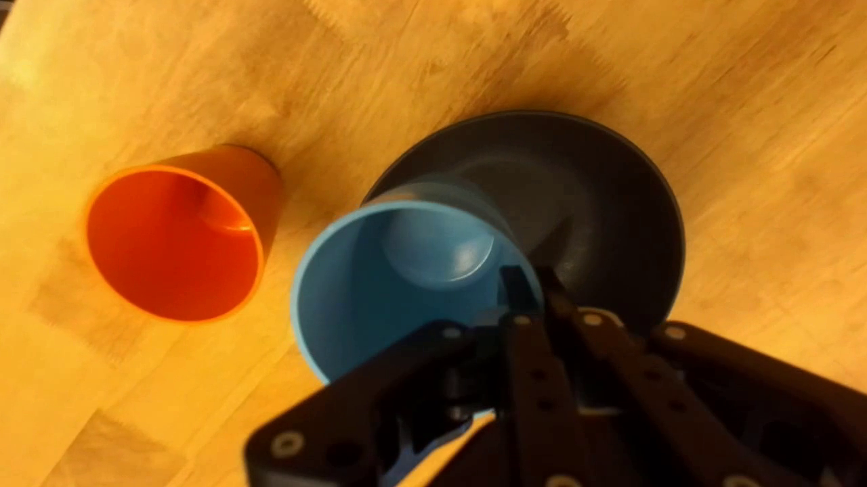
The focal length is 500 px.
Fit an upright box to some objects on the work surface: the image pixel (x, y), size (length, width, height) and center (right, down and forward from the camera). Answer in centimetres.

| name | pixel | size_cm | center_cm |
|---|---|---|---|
| orange cup | [186, 238] | [7.6, 7.4, 8.4] | [-11.5, -1.4, 25.6] |

